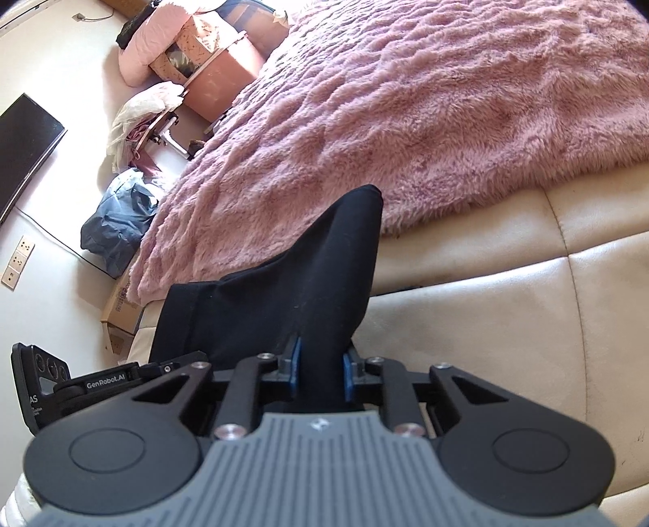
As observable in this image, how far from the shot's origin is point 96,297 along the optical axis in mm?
1230

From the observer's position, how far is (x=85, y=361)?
110.4cm

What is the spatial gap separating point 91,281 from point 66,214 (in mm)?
387

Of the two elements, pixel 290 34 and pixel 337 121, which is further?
pixel 290 34

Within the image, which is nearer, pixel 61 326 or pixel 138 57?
pixel 61 326

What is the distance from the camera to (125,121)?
118.0 cm

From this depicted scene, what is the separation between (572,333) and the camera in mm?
143

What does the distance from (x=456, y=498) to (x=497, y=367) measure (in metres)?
0.166

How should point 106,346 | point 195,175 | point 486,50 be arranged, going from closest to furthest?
point 486,50 < point 195,175 < point 106,346

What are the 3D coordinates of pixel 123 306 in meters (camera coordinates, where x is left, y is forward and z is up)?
(0.886, 1.159, -0.155)

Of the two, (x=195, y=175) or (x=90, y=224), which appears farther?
(x=90, y=224)

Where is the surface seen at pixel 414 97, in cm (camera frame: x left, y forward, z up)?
(-10.4, 28.5, 19.3)

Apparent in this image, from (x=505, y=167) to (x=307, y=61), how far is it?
0.647 m

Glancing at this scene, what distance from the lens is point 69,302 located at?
1.103 metres

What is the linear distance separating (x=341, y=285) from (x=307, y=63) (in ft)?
2.389

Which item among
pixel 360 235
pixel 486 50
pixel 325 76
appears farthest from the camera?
pixel 325 76

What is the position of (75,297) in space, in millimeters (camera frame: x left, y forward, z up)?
(1209, 1137, -128)

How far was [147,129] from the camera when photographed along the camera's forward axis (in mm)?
1284

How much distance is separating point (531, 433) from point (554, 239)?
0.633ft

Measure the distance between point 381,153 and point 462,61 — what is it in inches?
6.38

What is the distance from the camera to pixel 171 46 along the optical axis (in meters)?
1.324

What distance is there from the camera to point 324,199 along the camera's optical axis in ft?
1.095

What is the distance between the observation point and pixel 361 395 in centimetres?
9.1
